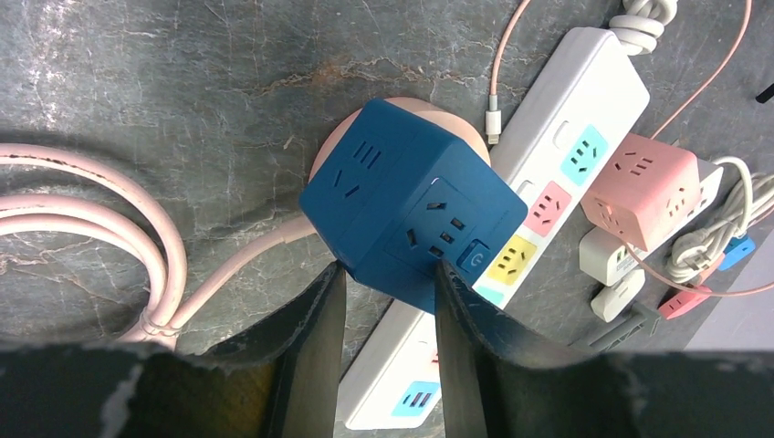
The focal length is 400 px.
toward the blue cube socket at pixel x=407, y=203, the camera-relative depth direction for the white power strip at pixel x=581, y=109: closer
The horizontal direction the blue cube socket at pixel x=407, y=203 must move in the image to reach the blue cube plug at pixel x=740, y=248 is right.
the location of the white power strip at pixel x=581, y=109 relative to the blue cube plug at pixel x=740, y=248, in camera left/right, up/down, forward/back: 359 millimeters left, 106 millimeters up and 295 millimeters back
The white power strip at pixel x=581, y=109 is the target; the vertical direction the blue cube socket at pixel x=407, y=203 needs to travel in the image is up.
